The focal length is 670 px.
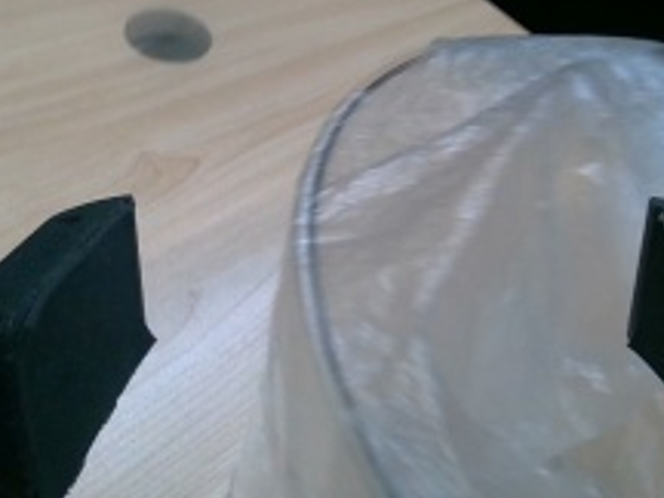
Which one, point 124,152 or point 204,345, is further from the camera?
point 124,152

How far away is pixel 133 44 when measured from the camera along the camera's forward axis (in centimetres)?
36.7

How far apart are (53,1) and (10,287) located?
0.357 metres

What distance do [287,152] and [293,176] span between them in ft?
0.055

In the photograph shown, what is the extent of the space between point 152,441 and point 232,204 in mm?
119

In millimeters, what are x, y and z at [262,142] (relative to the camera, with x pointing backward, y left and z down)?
(-349, 37, -56)

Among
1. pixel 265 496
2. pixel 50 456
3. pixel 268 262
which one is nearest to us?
pixel 50 456

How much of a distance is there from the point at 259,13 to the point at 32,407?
1.267ft

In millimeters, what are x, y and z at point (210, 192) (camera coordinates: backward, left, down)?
(-320, 59, -28)

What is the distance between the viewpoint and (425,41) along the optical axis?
1.479ft

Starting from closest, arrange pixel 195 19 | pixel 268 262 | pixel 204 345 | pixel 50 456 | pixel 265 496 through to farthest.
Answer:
pixel 50 456 < pixel 265 496 < pixel 204 345 < pixel 268 262 < pixel 195 19

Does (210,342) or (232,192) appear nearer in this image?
(210,342)

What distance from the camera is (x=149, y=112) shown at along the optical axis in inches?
13.36

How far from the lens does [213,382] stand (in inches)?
10.43

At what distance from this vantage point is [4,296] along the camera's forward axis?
6.9 cm

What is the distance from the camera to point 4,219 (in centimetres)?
28.0

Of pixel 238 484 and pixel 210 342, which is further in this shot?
pixel 210 342

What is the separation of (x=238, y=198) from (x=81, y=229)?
9.48 inches

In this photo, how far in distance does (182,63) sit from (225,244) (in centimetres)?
12.6

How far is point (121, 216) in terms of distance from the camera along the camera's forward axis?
0.088 meters

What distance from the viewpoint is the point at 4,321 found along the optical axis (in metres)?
0.065

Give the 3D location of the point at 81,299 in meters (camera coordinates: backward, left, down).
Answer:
(-0.078, 0.029, 0.006)

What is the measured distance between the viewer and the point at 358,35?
1.420 ft
